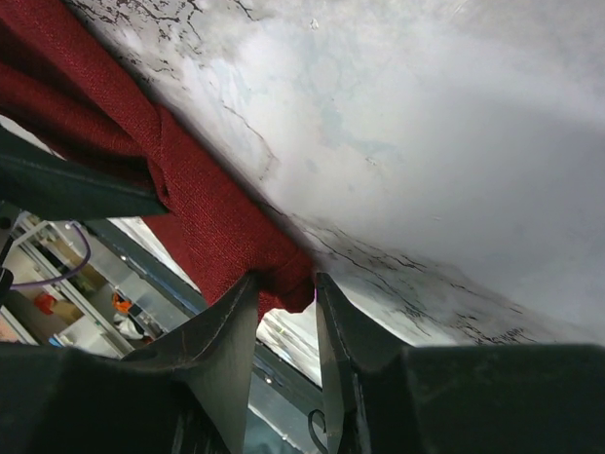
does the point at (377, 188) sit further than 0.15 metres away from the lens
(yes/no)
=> no
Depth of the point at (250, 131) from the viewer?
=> About 11.9 centimetres.
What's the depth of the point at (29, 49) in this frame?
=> About 14.9 centimetres.
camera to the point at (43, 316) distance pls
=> It's about 260.2 centimetres away.
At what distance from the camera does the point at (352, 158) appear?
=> It's about 9.9 centimetres away.
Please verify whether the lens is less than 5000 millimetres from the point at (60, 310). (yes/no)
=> yes
